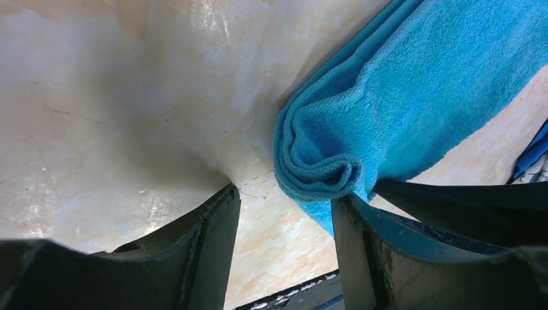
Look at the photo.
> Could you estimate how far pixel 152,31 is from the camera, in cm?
About 9.0 centimeters from the camera.
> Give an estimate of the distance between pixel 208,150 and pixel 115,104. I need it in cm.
roughly 4.2 centimeters
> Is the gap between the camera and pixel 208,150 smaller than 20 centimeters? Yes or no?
Yes.
